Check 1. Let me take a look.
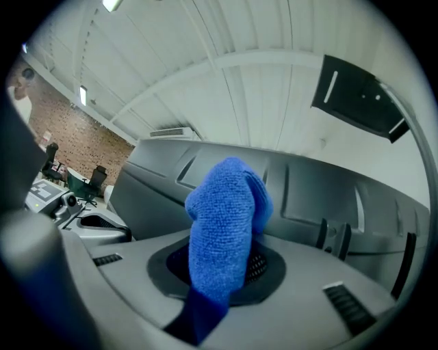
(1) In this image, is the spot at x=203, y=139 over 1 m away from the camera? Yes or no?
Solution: yes
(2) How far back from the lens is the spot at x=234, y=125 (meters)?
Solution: 1.64 m
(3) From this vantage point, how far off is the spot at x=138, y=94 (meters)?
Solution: 1.31 m
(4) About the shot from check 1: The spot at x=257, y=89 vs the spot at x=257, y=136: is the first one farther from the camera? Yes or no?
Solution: no
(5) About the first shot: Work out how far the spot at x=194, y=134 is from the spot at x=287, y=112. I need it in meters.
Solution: 1.72 m
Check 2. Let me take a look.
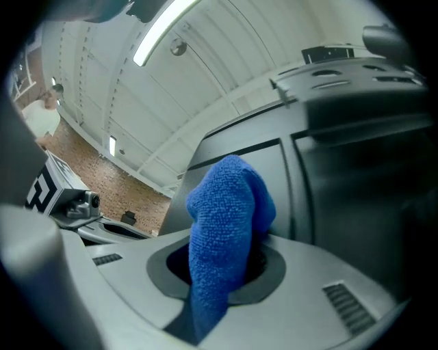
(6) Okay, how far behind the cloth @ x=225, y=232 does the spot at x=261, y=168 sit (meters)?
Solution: 0.08 m
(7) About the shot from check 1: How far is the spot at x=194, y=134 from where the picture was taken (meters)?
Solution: 2.05 m
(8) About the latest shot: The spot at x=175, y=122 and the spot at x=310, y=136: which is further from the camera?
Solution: the spot at x=175, y=122
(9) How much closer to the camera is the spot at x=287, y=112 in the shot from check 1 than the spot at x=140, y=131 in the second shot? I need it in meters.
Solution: 0.90 m
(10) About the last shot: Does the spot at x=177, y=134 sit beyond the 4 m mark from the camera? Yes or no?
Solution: no
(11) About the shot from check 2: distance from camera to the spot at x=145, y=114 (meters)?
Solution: 1.58 m
